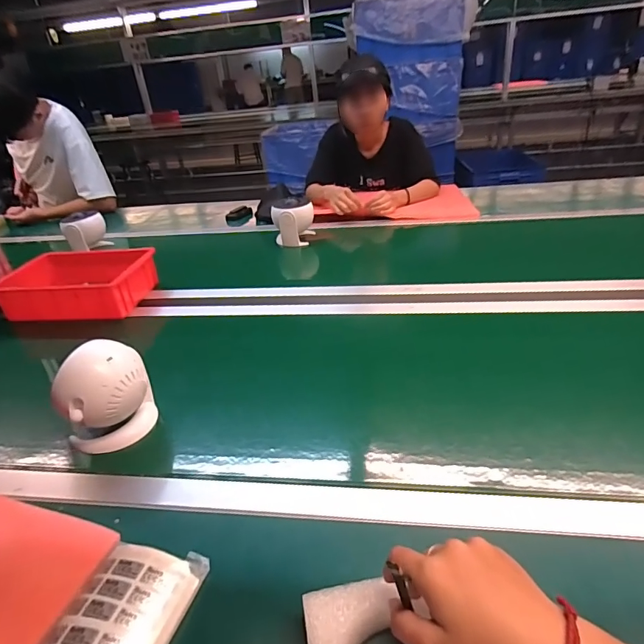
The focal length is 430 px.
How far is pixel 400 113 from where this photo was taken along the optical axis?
2.258 metres

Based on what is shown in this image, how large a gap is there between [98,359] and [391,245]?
3.382ft

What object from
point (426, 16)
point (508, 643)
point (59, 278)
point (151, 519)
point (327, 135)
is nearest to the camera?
point (508, 643)

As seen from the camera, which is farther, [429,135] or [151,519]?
[429,135]

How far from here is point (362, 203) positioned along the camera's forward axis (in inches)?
50.99

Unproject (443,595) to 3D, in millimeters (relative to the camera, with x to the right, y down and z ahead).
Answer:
(79, 176, 280)

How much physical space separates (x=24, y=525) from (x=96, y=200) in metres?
1.504

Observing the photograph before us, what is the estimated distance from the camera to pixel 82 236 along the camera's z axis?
4.111 ft

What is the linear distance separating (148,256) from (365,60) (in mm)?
981

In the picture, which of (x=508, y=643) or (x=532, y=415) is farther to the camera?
(x=532, y=415)

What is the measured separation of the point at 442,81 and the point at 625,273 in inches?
52.45

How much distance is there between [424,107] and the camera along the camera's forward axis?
220.9 cm

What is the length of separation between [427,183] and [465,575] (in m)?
1.314

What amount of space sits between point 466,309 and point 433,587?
694 mm

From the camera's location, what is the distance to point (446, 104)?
7.188 ft

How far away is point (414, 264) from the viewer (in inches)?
56.65

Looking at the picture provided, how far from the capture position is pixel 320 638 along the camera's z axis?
342 millimetres

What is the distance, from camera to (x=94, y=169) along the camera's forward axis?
1.658m

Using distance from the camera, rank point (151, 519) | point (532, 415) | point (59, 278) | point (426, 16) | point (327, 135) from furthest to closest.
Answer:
point (426, 16) → point (327, 135) → point (532, 415) → point (59, 278) → point (151, 519)

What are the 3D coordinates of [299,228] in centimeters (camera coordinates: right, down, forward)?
(-6.1, -25.4, 118.4)

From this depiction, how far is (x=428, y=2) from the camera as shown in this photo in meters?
1.992

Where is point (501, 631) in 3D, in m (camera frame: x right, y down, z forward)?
(0.106, 0.184, 0.257)

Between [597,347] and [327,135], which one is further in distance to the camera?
[327,135]
